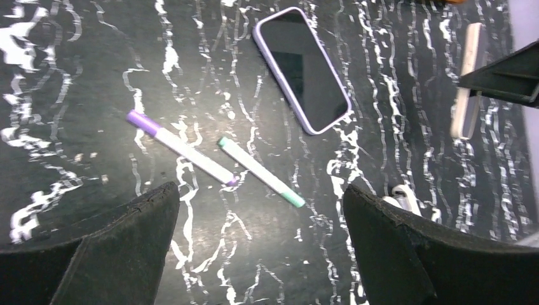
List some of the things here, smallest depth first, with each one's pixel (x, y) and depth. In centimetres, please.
- purple and white marker: [170, 140], 26.9 cm
- green and white marker: [228, 145], 29.4 cm
- purple smartphone: [292, 49], 33.0 cm

